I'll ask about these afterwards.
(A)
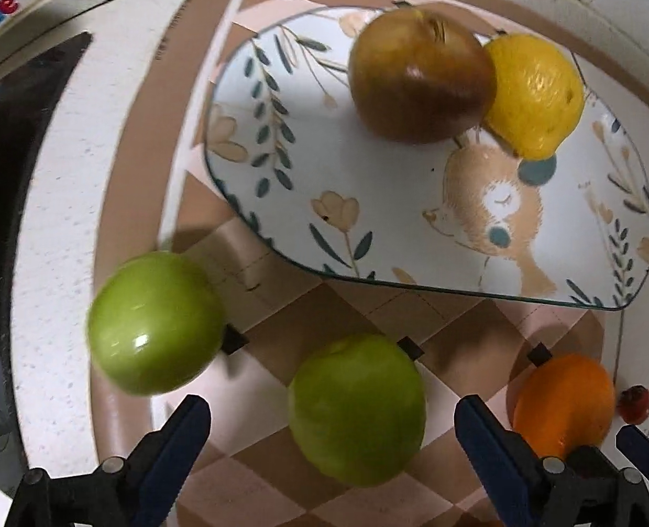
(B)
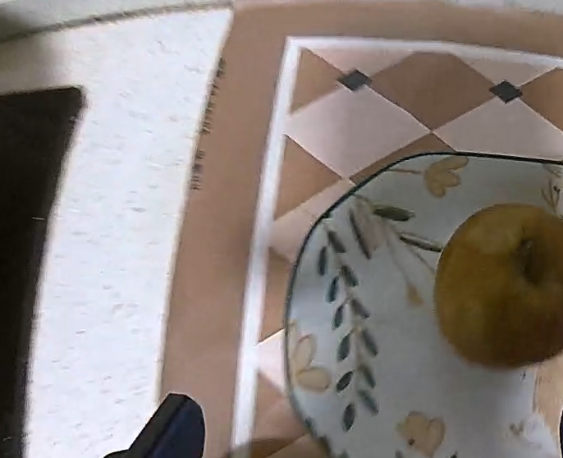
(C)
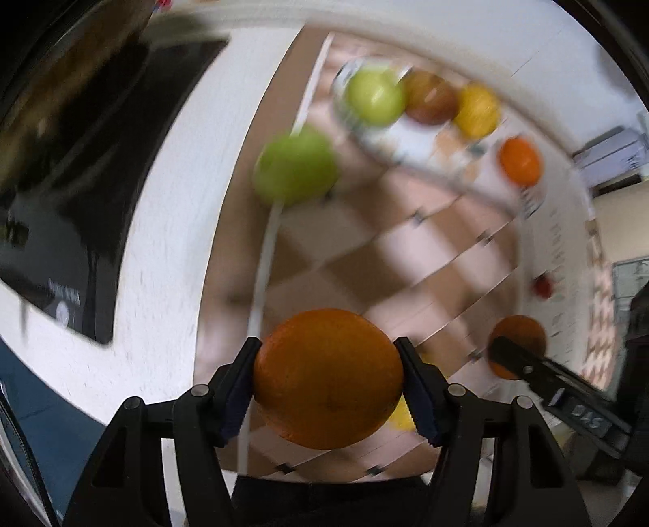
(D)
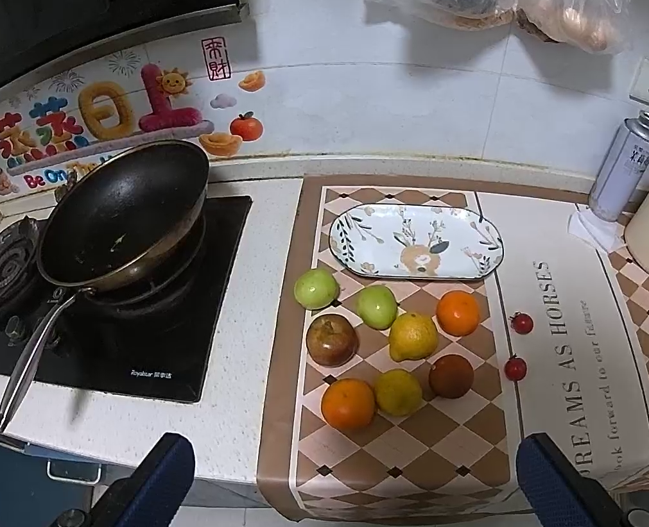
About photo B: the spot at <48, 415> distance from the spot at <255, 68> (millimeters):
230
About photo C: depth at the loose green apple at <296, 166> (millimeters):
144
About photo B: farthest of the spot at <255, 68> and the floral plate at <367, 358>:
spot at <255, 68>
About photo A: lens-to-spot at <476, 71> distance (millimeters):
102
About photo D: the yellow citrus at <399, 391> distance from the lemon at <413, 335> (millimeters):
77
